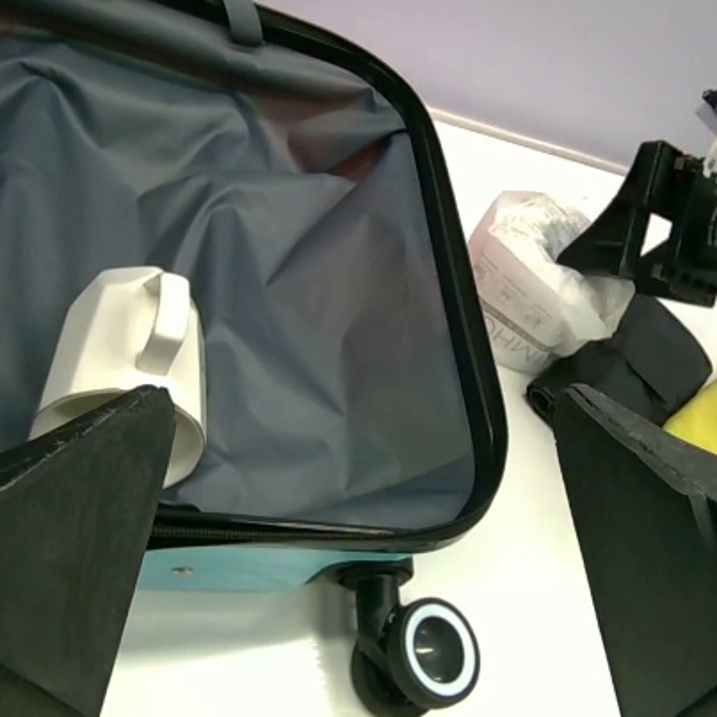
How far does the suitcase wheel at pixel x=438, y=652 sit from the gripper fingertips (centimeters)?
27.7
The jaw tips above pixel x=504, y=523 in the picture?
yes
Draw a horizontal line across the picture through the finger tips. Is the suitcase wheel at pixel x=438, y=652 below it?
yes
